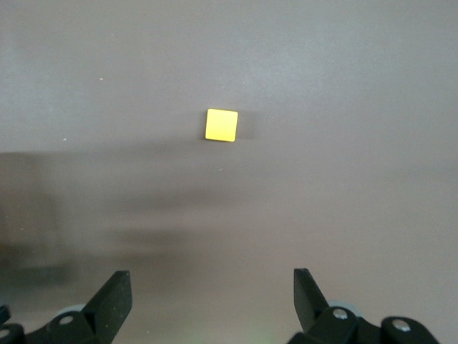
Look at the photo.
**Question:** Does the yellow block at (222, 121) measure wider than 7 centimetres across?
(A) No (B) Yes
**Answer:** A

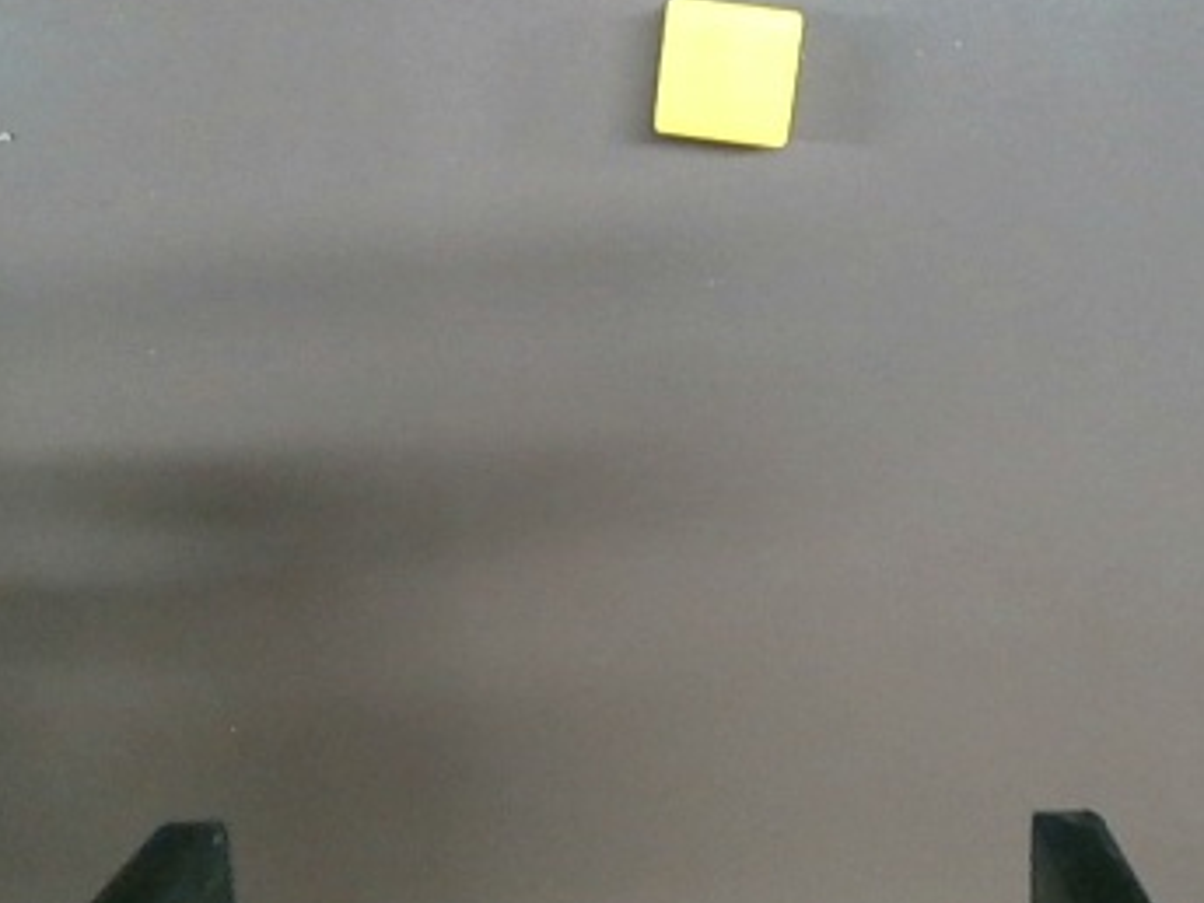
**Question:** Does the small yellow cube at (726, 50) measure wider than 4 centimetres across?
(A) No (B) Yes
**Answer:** B

